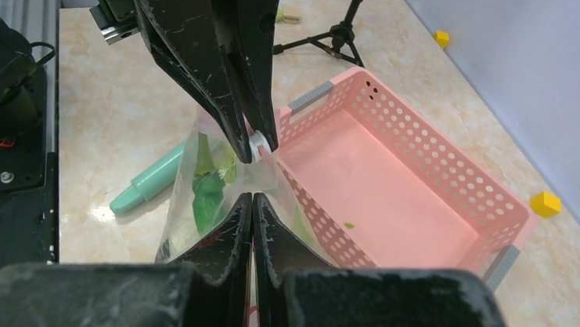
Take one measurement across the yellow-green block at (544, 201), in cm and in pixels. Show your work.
True span ≈ 3.6 cm
Opposite edges: (540, 193), (552, 216)
Apparent span = sqrt((552 - 540)^2 + (216 - 193)^2) = 26 px
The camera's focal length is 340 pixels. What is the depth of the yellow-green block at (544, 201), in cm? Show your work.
Distance from the camera = focal length * true span / apparent span = 340 * 3.6 / 26 = 47.1 cm
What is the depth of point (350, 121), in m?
0.537
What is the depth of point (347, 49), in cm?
61.8
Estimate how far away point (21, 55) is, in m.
0.353
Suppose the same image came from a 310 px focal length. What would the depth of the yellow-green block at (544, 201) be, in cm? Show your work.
Distance from the camera = focal length * true span / apparent span = 310 * 3.6 / 26 = 42.9 cm
